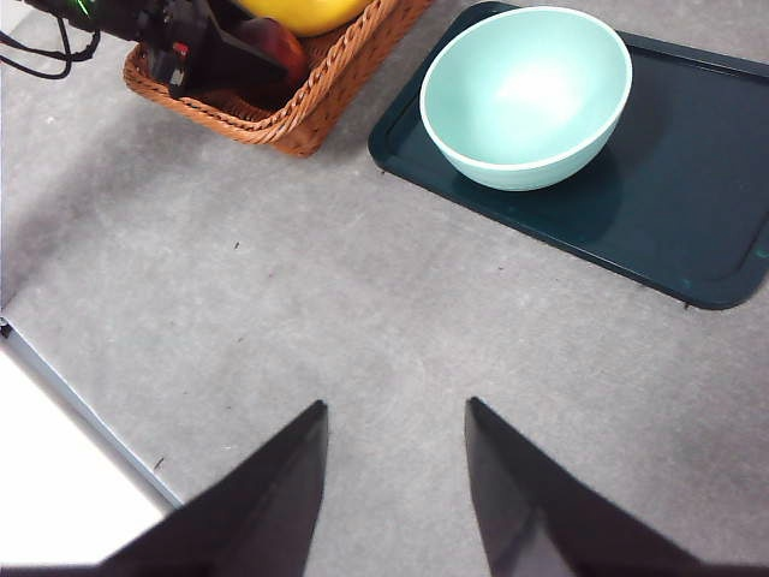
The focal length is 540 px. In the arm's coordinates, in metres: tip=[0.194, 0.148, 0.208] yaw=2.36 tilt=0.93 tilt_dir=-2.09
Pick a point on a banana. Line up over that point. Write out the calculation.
Banana: at (308, 21)
Going straight down, the gripper lands at: (513, 516)
Offset right in the picture ≈ -0.115 m
Offset up in the picture ≈ 0.361 m
Picture right, in the arm's axes = (cos(yaw), sin(yaw)) = (cos(2.36), sin(2.36)) = (-0.710, 0.704)
Picture up, in the arm's axes = (-sin(yaw), cos(yaw)) = (-0.704, -0.710)
Move = offset right × picture right + offset up × picture up = -0.115 × (-0.710, 0.704) + 0.361 × (-0.704, -0.710) = (-0.172, -0.337) m
New position = tip + move = (0.194, 0.148) + (-0.172, -0.337) = (0.022, -0.189) m
Distance to move = √((-0.172)² + (-0.337)²) = 0.378 m
Lined up before moving (within 0.02 m)? 0.378 ≥ 0.02, so no
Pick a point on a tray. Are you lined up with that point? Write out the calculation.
Tray: at (668, 207)
Going straight down, the gripper lands at: (513, 516)
Offset right in the picture ≈ 0.108 m
Offset up in the picture ≈ 0.164 m
Picture right, in the arm's axes = (cos(yaw), sin(yaw)) = (cos(2.36), sin(2.36)) = (-0.710, 0.704)
Picture up, in the arm's axes = (-sin(yaw), cos(yaw)) = (-0.704, -0.710)
Move = offset right × picture right + offset up × picture up = 0.108 × (-0.710, 0.704) + 0.164 × (-0.704, -0.710) = (-0.192, -0.040) m
New position = tip + move = (0.194, 0.148) + (-0.192, -0.040) = (0.002, 0.108) m
Distance to move = √((-0.192)² + (-0.040)²) = 0.196 m
Lined up (within 0.02 m)? 0.196 ≥ 0.02, so no
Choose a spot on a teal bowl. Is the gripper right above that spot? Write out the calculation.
Teal bowl: at (524, 95)
Going straight down, the gripper lands at: (513, 516)
Offset right in the picture ≈ 0.038 m
Offset up in the picture ≈ 0.259 m
Picture right, in the arm's axes = (cos(yaw), sin(yaw)) = (cos(2.36), sin(2.36)) = (-0.710, 0.704)
Picture up, in the arm's axes = (-sin(yaw), cos(yaw)) = (-0.704, -0.710)
Move = offset right × picture right + offset up × picture up = 0.038 × (-0.710, 0.704) + 0.259 × (-0.704, -0.710) = (-0.209, -0.157) m
New position = tip + move = (0.194, 0.148) + (-0.209, -0.157) = (-0.015, -0.009) m
Distance to move = √((-0.209)² + (-0.157)²) = 0.261 m
Lined up (within 0.02 m)? 0.261 ≥ 0.02, so no
